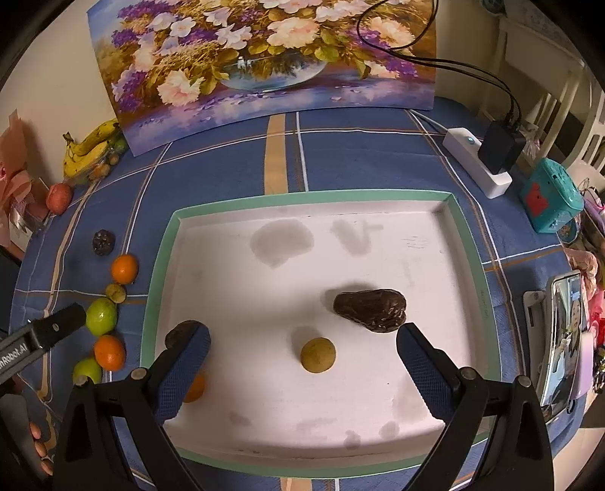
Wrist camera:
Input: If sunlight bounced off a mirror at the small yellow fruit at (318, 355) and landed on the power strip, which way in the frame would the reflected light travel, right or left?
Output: Right.
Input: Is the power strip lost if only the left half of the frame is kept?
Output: Yes.
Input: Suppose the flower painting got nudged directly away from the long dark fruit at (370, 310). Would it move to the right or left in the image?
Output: Left.
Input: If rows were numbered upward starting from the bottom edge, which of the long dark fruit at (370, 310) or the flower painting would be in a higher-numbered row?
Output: The flower painting.
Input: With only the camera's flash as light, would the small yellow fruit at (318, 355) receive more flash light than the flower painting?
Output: Yes.
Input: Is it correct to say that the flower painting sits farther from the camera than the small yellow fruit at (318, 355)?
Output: Yes.
